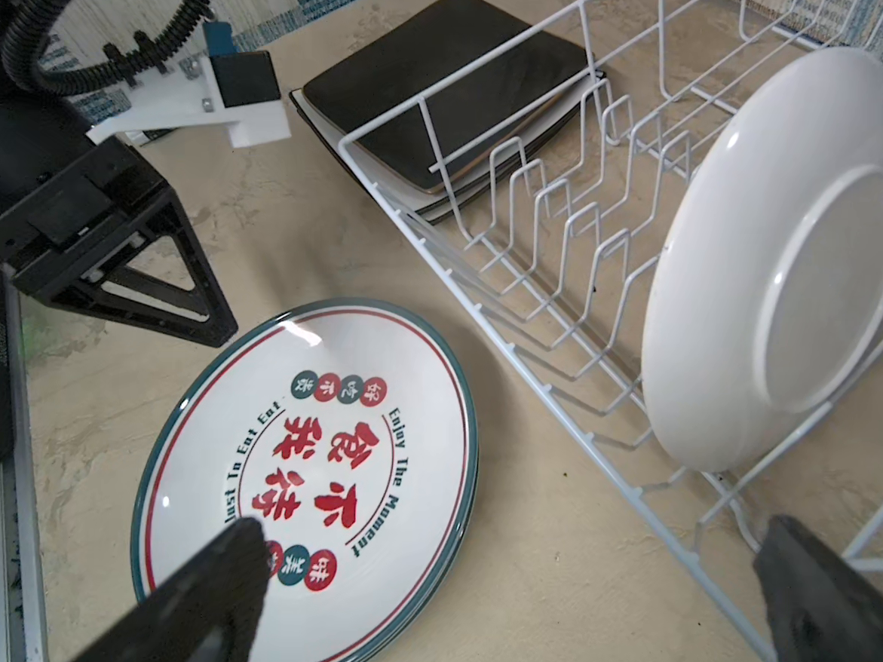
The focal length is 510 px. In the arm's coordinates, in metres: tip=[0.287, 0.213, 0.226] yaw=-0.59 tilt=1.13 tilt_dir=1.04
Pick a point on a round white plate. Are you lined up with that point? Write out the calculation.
Round white plate: at (319, 436)
Going straight down, the gripper lands at: (556, 638)
Gap right in the image ~ -0.143 m
Gap up in the image ~ 0.099 m
Image right, in the arm's axes = (cos(yaw), sin(yaw)) = (cos(-0.59), sin(-0.59)) = (0.831, -0.556)
Image up, in the arm's axes = (-sin(yaw), cos(yaw)) = (0.556, 0.831)
Move = gap right * image right + gap up * image up = -0.143 * (0.831, -0.556) + 0.099 * (0.556, 0.831) = (-0.064, 0.162) m
Goal = tip + move = (0.287, 0.213) + (-0.064, 0.162) = (0.223, 0.375) m
Distance to move = sqrt((-0.064)**2 + 0.162**2) = 0.174 m
Lined up (within 0.02 m)? 0.174 >= 0.02, so no
